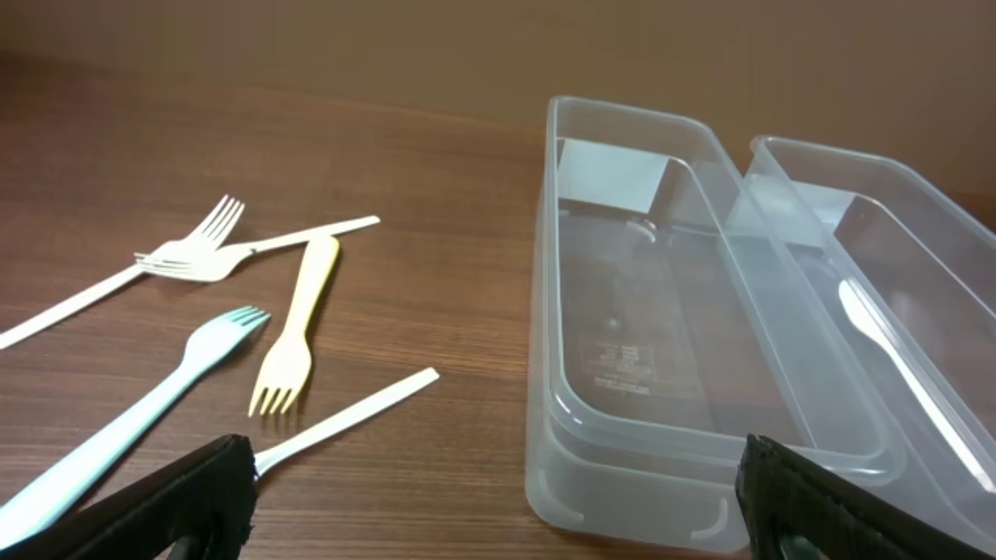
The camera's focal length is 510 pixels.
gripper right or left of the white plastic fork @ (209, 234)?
Right.
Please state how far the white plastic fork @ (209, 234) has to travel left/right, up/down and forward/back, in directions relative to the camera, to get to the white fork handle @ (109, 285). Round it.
4 centimetres left, 4 centimetres down, 5 centimetres back.
